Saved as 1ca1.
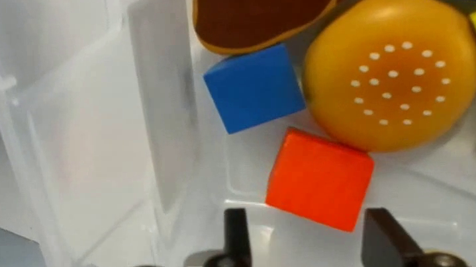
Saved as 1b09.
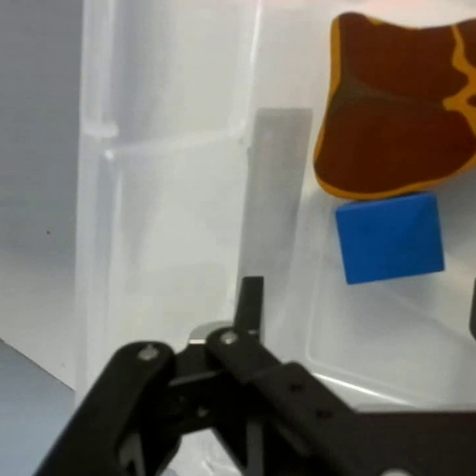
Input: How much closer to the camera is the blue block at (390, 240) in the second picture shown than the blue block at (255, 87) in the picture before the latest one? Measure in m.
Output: 0.028 metres
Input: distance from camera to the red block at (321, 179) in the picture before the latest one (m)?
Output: 0.227 metres
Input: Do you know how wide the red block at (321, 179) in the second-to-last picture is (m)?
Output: 0.045 metres
